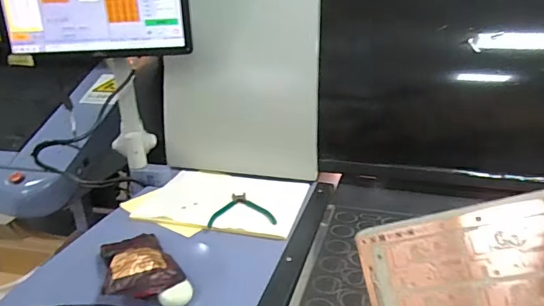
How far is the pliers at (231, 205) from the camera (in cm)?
87.1
